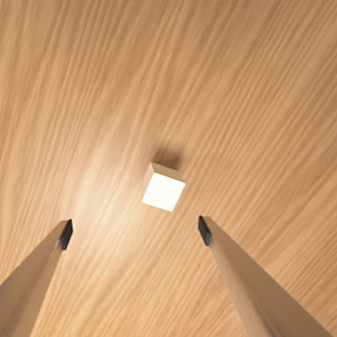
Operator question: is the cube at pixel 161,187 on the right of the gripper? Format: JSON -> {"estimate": true}
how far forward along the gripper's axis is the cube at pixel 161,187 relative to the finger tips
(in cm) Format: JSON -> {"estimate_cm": 8.6}
